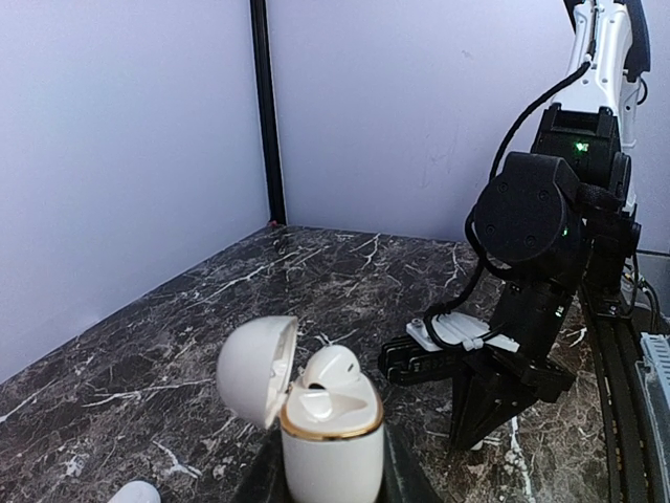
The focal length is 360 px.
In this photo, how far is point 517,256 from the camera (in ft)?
0.593

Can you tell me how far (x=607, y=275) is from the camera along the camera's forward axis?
437mm

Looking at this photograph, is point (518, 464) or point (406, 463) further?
point (518, 464)

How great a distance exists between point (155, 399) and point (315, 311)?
0.254 metres

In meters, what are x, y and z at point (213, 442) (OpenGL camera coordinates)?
(-0.109, -0.181, -0.299)

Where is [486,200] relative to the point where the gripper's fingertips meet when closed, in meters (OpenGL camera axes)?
(0.095, 0.086, -0.110)

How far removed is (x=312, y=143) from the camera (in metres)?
0.878

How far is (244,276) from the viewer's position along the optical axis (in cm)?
64.2

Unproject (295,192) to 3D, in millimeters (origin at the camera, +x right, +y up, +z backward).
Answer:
(-83, 163, -958)

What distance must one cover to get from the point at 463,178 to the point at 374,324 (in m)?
0.434

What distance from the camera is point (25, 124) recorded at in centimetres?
38.3

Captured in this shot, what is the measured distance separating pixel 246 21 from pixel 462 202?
0.696 meters

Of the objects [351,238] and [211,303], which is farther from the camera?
[351,238]

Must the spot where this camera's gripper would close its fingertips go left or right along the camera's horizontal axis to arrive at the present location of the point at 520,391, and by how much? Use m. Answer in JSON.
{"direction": "right", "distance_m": 0.142}

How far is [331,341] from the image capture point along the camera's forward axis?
1.462 feet

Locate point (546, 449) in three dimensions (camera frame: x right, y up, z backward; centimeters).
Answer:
(19.9, -17.6, -24.8)

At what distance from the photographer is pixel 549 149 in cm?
23.6

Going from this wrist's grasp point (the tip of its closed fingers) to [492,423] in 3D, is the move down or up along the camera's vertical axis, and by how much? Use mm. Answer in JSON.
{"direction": "down", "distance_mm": 85}

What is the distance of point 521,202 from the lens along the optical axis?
0.607ft

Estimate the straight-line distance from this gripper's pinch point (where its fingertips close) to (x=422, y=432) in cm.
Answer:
24.8

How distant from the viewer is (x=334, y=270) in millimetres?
636

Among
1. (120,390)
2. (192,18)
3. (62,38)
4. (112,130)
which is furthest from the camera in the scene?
(192,18)

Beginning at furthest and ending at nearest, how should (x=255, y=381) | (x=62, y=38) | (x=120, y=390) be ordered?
(x=62, y=38) > (x=120, y=390) > (x=255, y=381)

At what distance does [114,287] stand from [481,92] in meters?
0.810

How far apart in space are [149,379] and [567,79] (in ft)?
1.792

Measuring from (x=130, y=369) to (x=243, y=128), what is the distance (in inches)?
25.07
